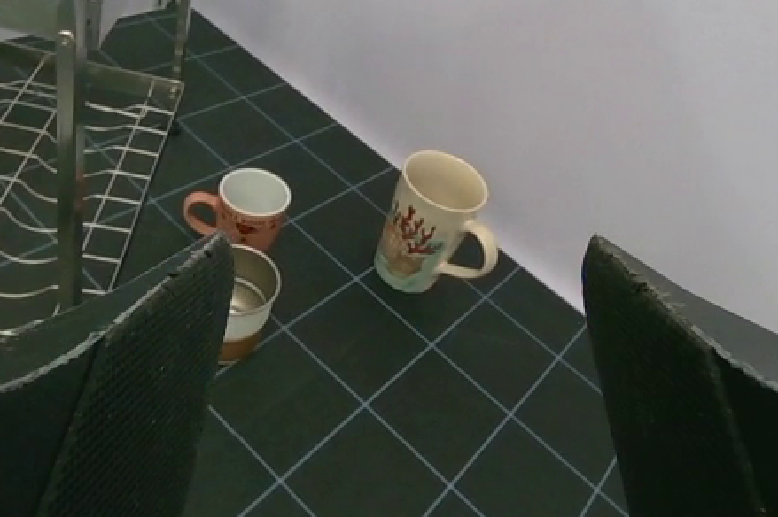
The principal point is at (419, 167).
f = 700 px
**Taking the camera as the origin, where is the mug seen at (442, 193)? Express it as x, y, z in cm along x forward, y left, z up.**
(75.7, -2.5, -2.8)

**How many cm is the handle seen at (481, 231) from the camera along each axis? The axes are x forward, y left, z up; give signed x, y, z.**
(70.2, -6.3, -6.4)

